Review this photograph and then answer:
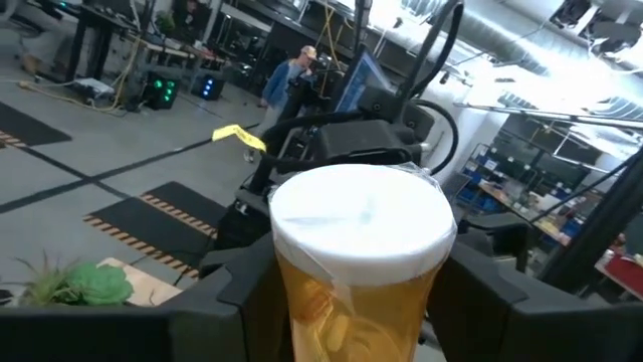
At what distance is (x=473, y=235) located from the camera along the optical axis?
0.551 ft

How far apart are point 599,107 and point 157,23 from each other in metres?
5.627

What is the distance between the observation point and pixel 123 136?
126.93 inches

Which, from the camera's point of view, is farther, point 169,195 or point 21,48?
point 21,48

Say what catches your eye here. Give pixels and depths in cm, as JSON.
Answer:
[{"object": "small green plant", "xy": [74, 284], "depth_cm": 44.9}, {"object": "orange medicine bottle", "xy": [346, 292], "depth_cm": 6.4}]

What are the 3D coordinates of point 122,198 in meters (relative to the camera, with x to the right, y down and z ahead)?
(-1.461, 0.105, 2.337)

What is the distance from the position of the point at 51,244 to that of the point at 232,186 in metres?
1.707

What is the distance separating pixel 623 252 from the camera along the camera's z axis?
129.18 inches

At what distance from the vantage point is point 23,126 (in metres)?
2.603

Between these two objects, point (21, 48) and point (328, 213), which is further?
point (21, 48)

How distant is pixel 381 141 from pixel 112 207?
8.211 feet

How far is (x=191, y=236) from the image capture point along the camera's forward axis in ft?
7.559

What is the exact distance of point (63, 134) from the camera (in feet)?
9.054

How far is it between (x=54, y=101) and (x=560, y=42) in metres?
5.287

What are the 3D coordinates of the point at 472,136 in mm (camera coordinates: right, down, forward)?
(2243, -720, 4885)

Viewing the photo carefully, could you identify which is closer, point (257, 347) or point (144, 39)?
point (257, 347)

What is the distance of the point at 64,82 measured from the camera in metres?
3.557

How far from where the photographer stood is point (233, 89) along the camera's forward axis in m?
5.621
